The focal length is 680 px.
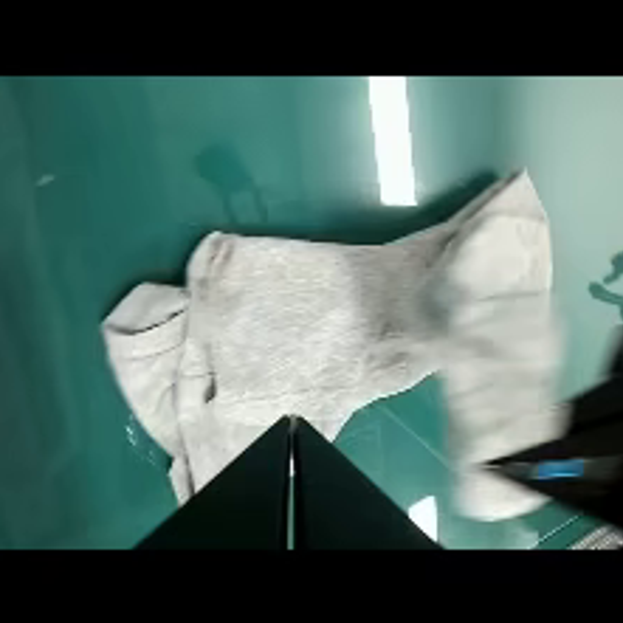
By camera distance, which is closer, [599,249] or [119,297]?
[119,297]

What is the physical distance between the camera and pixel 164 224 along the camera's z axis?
0.390m

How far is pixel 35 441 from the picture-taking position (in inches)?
14.77

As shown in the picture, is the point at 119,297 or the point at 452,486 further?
the point at 452,486

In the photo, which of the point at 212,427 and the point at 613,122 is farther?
the point at 613,122

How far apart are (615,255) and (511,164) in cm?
16.9

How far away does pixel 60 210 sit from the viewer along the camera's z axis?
357mm

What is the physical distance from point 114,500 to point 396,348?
0.216 meters

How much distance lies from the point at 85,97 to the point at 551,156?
1.207 ft

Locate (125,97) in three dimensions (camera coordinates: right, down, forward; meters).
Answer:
(-0.100, -0.115, 0.364)

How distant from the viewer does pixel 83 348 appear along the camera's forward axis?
37.9 centimetres

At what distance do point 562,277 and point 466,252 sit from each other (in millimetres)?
160

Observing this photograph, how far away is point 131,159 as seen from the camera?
37.2 cm

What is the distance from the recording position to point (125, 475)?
41.0 cm

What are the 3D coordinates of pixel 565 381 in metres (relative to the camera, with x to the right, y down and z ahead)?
(0.232, 0.065, 0.627)

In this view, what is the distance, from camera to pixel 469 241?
0.476m

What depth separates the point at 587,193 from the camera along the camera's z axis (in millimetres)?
586

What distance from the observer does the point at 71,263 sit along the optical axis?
1.200ft

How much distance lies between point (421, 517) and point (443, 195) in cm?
26.3

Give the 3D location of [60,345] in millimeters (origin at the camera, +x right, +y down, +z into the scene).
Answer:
(-139, 19, 372)

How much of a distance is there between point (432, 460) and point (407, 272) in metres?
0.170
